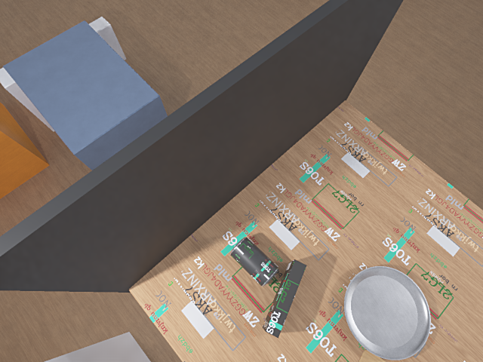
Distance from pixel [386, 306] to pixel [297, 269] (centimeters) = 26.8
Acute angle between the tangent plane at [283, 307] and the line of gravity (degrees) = 90
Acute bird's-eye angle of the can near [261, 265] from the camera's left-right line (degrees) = 44
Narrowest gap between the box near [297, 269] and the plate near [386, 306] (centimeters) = 12.6
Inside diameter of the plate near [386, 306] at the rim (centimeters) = 21.4
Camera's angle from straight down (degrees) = 21
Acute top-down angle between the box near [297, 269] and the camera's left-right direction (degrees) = 64
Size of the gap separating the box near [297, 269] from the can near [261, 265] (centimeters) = 2.1
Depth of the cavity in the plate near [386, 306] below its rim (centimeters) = 1.6
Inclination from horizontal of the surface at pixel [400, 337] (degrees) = 0
